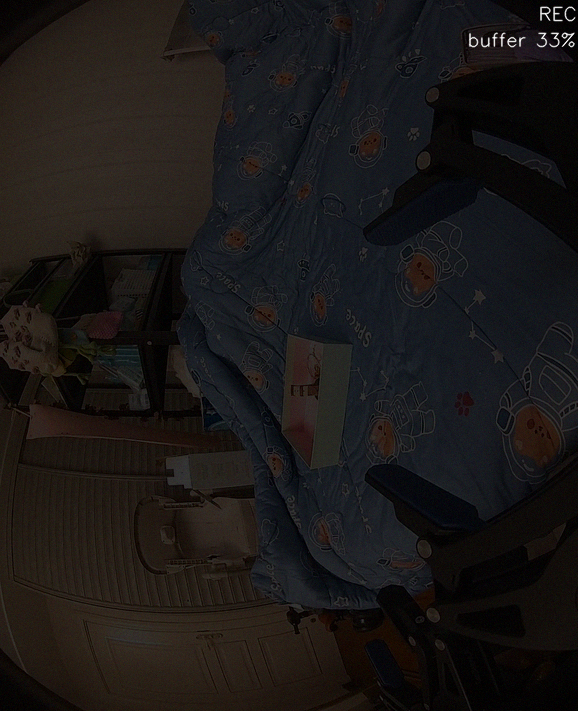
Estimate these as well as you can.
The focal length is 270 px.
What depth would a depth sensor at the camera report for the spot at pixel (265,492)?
Approximately 545 millimeters

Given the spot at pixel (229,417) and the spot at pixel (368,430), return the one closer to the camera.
The spot at pixel (368,430)

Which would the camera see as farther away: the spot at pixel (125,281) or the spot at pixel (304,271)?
The spot at pixel (125,281)

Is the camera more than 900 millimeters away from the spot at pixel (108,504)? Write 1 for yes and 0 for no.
1

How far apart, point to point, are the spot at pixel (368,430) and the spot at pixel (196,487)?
Approximately 634 millimeters

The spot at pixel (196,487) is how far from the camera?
Approximately 741 millimeters

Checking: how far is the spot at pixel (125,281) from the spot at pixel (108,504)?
Approximately 1348 millimeters

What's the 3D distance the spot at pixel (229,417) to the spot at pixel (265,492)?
Approximately 250 millimeters

